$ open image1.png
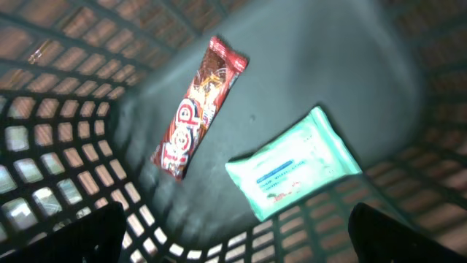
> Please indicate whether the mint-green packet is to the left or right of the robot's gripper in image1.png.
right
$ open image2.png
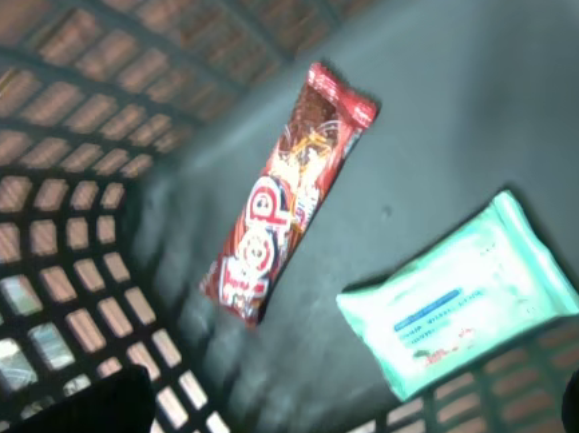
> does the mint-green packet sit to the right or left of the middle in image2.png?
right
